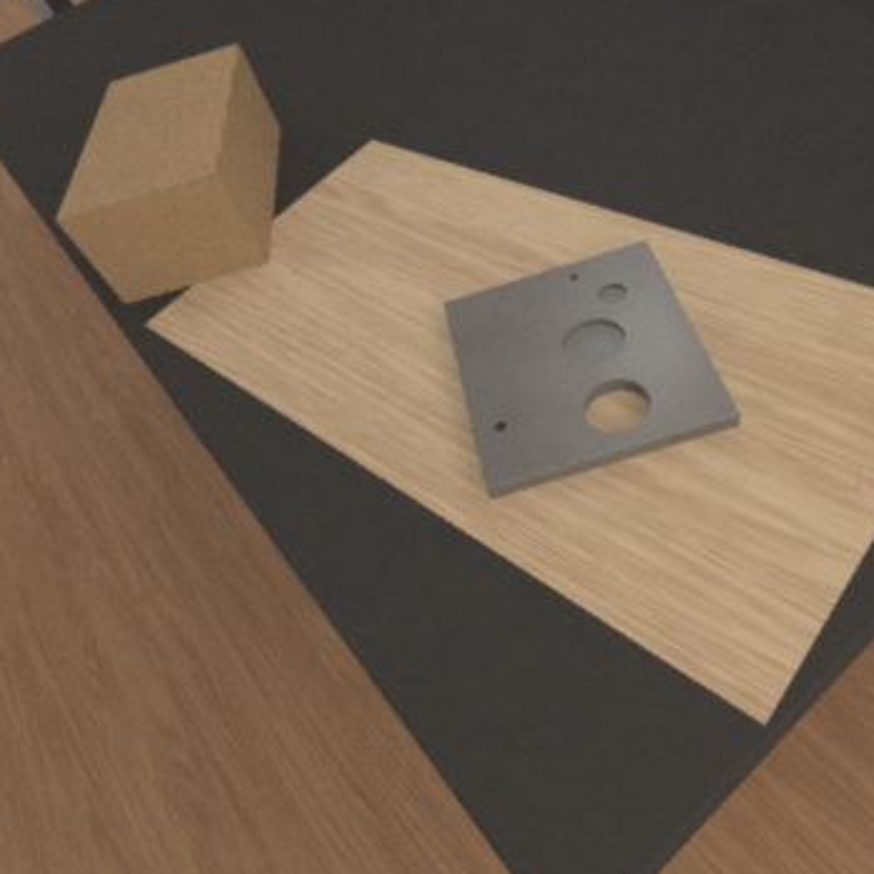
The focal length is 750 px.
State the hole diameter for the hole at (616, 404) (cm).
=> 3.6 cm.
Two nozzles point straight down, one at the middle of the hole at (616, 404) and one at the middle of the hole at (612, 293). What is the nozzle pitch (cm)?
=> 8.7 cm.
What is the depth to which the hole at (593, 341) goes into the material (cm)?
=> 0.5 cm.
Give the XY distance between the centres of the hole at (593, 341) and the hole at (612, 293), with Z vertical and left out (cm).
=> 4.0 cm.
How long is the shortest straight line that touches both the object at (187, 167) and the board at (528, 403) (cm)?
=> 17.1 cm.
